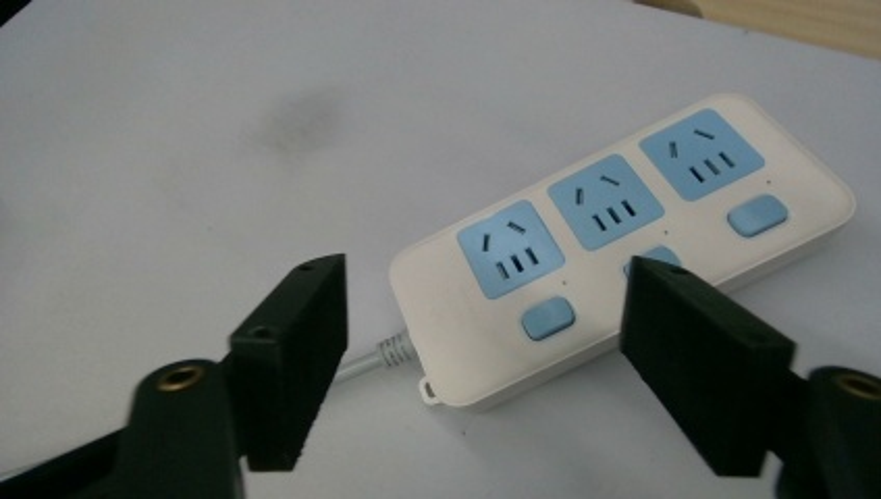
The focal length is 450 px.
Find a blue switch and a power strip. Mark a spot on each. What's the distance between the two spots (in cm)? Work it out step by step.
Blue switch: pixel (549, 317), depth ≈ 16.4 cm
Power strip: pixel (707, 196), depth ≈ 16.8 cm
Gap in the image plane ≈ 7.5 cm
Depth gap = 16.8 − 16.4 = 0.4 cm
Straight-line distance = √(gap in the image plane² + depth gap²) = √(7.5² + 0.4²) = 7.5 cm
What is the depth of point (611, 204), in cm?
17.6
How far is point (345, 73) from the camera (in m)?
0.29
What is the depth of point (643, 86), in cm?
22.9
